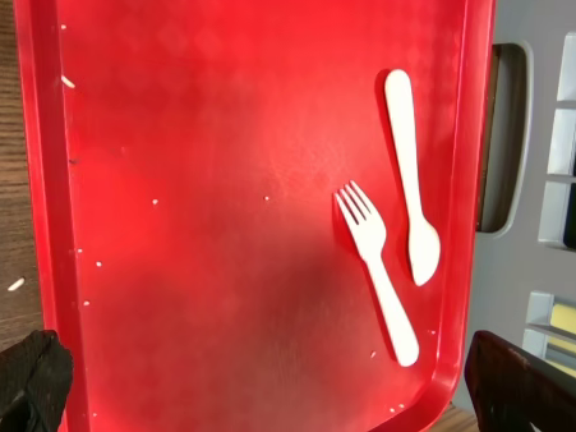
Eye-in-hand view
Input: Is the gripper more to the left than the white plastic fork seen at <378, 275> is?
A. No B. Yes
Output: B
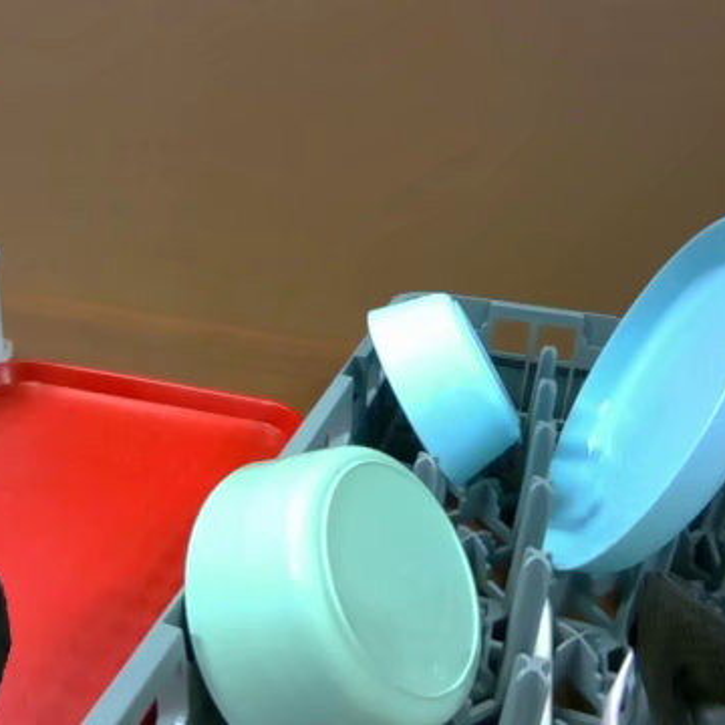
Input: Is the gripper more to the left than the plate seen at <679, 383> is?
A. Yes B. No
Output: A
